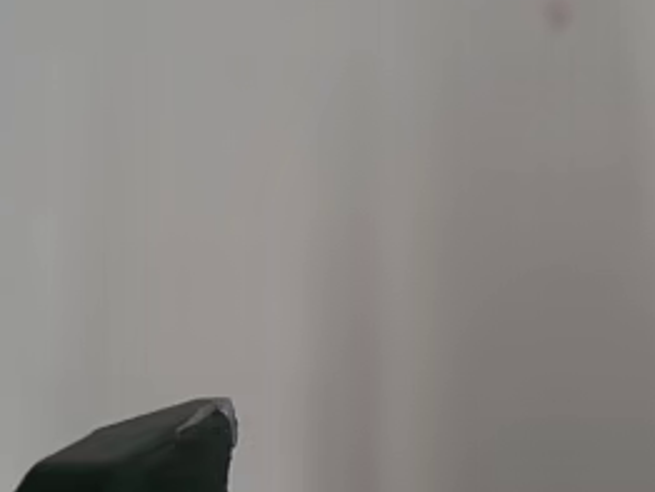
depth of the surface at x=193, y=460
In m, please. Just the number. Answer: 0.091
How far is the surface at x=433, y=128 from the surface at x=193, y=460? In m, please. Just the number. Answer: 0.175
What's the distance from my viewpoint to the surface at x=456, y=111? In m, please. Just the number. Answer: 0.254
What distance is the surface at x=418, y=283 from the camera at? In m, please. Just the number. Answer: 0.239
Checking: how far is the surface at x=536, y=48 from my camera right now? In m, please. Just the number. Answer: 0.252
